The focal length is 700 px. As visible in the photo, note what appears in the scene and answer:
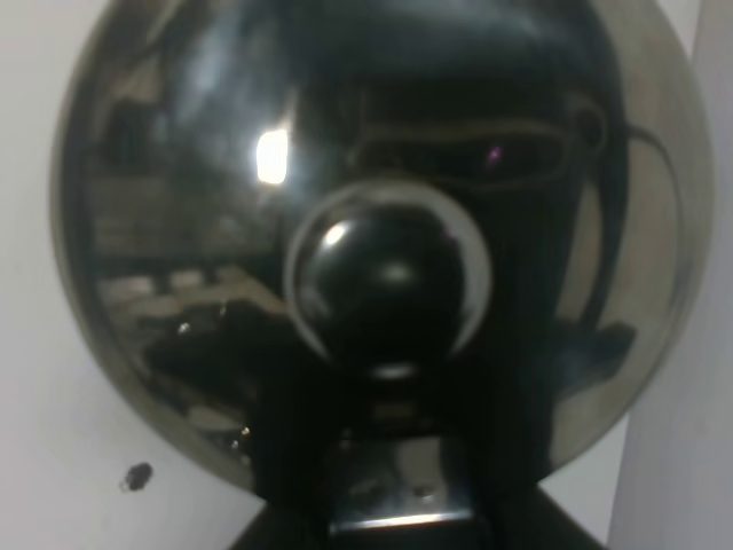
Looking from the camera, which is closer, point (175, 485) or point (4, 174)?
point (4, 174)

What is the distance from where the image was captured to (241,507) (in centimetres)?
27.2

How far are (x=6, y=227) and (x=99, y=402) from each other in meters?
0.06

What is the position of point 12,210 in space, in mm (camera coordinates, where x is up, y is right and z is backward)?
(19, -100, -198)

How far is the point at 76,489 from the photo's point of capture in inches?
9.14

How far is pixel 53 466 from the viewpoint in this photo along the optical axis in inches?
8.87

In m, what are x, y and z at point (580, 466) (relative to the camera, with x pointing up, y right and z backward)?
(-0.108, 0.120, -0.400)

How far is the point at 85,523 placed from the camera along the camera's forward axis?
0.24 metres

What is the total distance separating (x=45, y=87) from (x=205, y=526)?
0.17 meters

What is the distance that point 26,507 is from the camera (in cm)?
22.4

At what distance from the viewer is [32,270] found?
0.674 ft

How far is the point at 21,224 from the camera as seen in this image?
0.20 metres

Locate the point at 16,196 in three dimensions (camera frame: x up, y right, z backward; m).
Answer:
(0.023, -0.099, -0.198)

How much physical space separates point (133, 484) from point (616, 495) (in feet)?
1.03

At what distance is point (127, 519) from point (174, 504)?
0.054ft

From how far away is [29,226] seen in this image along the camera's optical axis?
0.661 feet

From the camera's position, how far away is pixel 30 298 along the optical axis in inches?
8.15

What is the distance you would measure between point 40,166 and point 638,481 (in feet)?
1.24

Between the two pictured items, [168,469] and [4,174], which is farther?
[168,469]

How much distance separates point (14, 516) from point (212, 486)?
67mm
